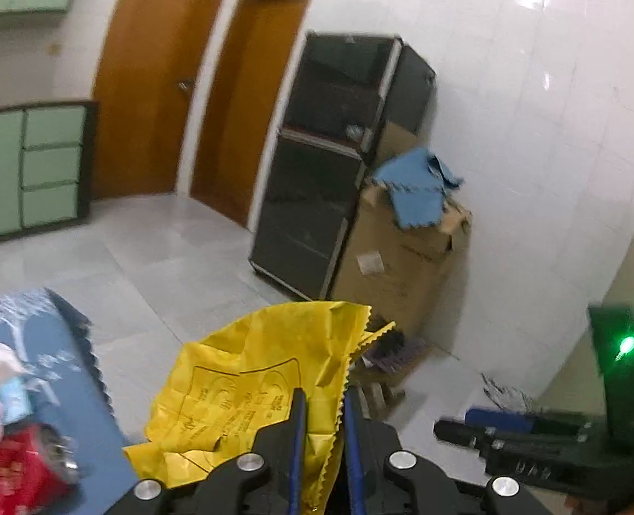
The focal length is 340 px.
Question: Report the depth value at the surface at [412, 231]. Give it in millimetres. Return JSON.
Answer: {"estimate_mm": 1117}

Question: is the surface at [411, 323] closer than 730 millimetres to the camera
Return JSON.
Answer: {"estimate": false}

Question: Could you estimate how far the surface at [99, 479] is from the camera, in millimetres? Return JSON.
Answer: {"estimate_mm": 177}

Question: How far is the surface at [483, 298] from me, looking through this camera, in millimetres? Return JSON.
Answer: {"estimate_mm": 1346}

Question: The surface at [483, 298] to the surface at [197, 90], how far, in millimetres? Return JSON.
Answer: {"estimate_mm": 2571}

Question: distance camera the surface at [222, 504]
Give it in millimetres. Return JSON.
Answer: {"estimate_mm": 54}

